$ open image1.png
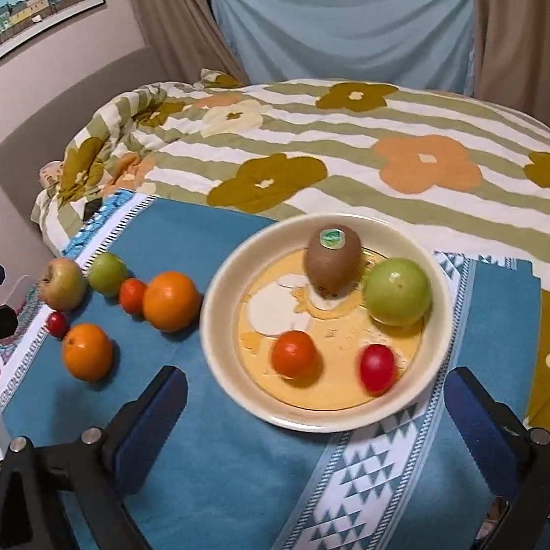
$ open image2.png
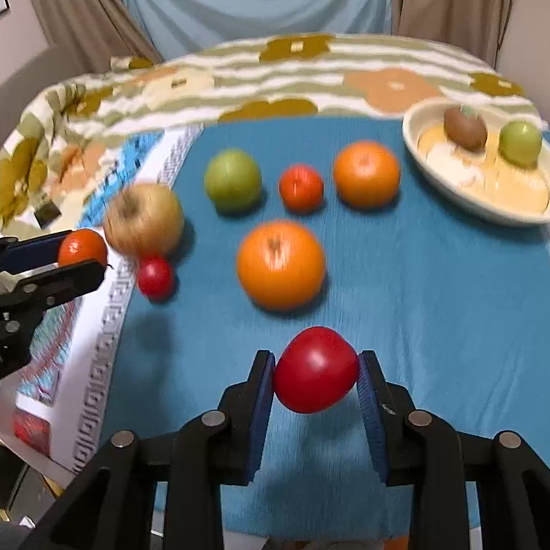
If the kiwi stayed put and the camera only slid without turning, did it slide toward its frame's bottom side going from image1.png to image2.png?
Yes
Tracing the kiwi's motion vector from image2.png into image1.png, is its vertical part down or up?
Down
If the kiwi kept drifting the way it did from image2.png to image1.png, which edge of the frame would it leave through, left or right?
Left
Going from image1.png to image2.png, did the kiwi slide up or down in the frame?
Up
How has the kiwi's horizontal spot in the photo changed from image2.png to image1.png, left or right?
Left
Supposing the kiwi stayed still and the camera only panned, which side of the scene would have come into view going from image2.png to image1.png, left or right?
Right
